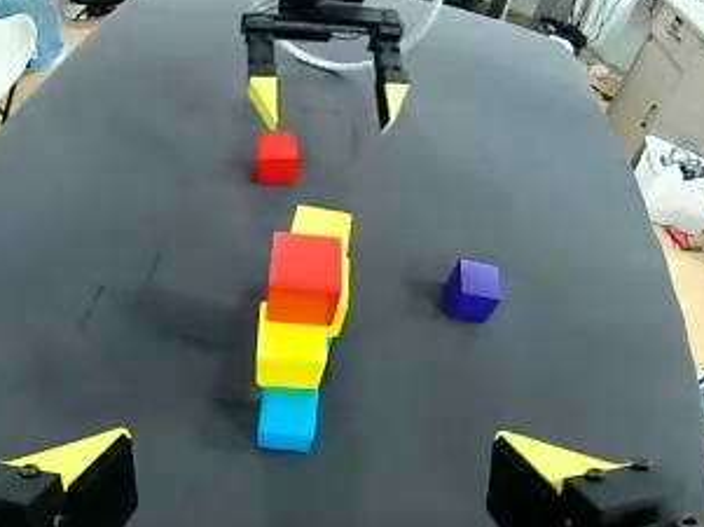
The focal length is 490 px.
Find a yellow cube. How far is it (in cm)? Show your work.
Pixel: (291, 347)
Endpoints: (259, 344), (327, 350)
Span in the image = sqrt((327 - 259)**2 + (350 - 344)**2) = 68 px
Real span ~ 3.0 cm
Distance from the camera = focal length * real span / span in the image = 490 * 3.0 / 68 = 21.6 cm
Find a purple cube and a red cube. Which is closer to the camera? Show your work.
Purple cube: pixel (471, 293), depth ~ 32.3 cm
Red cube: pixel (305, 270), depth ~ 20.9 cm
Compare the depths: 20.9 < 32.3
Closer: red cube
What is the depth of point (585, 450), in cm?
28.8
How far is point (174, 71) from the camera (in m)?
0.495
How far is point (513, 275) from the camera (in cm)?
37.6
